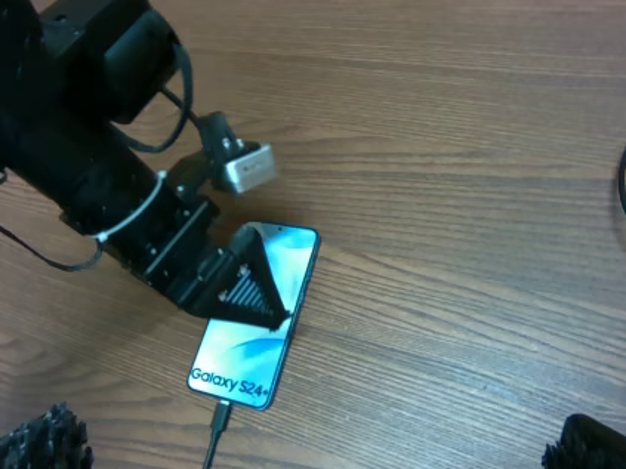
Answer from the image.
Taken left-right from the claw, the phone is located 7.3 cm to the left.
